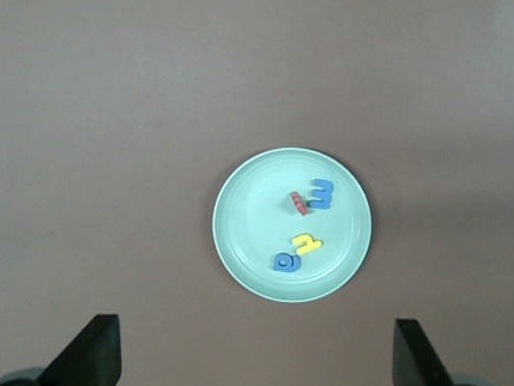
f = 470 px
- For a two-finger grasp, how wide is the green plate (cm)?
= 20.2
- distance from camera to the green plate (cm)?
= 61.1
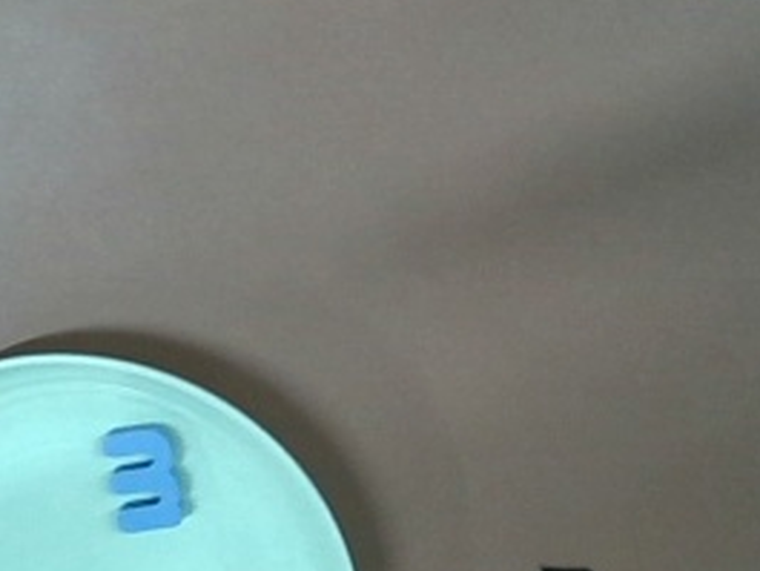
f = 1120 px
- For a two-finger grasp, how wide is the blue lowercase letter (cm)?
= 2.7
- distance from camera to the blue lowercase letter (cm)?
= 39.2
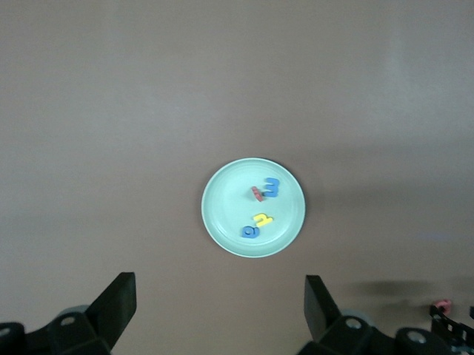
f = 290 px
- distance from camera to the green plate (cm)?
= 58.3
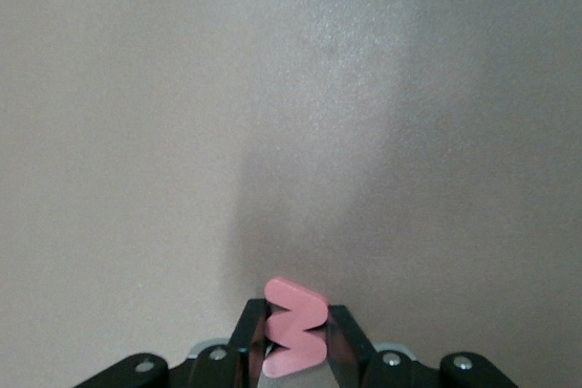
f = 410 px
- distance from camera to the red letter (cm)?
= 14.9
